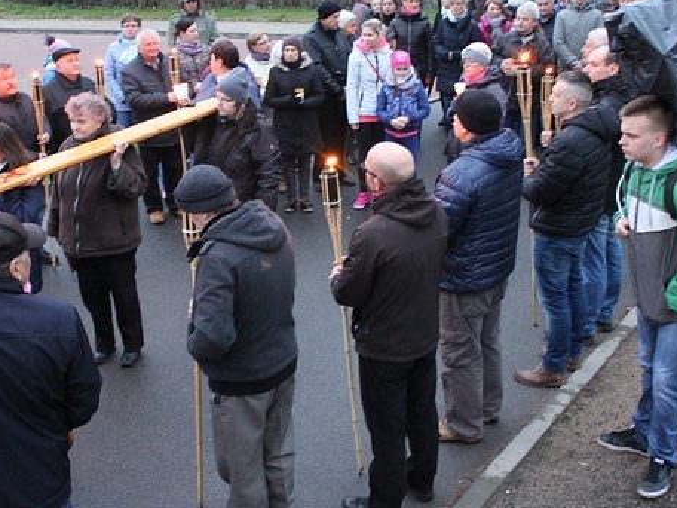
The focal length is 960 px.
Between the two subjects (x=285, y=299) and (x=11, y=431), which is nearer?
(x=11, y=431)

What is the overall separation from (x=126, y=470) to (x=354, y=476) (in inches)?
51.2

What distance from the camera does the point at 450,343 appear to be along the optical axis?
5419mm

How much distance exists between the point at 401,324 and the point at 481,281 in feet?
2.93

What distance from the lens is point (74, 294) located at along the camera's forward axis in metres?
8.00

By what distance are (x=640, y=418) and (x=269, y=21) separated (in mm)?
21898

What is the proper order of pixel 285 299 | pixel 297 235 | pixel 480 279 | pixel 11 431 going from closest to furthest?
pixel 11 431 → pixel 285 299 → pixel 480 279 → pixel 297 235

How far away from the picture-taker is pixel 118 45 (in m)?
10.2

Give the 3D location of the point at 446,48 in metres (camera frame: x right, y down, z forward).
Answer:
(1.32, -2.52, 11.69)

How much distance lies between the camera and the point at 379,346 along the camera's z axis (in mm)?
4561

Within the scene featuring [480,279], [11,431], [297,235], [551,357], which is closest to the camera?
[11,431]

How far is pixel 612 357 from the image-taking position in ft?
21.7

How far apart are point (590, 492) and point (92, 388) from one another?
111 inches

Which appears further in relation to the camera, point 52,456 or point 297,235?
point 297,235

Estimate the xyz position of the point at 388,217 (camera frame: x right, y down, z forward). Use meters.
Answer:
(0.23, -0.17, 4.45)

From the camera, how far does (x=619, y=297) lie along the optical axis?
7.77 metres

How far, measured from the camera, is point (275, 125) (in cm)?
960

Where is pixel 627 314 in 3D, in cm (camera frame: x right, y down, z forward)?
(218, 45, 738)

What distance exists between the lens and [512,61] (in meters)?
9.94

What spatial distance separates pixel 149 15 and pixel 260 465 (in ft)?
85.1

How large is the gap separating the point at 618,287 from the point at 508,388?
144 cm

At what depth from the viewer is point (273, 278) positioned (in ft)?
13.7

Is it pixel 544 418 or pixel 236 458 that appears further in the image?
pixel 544 418
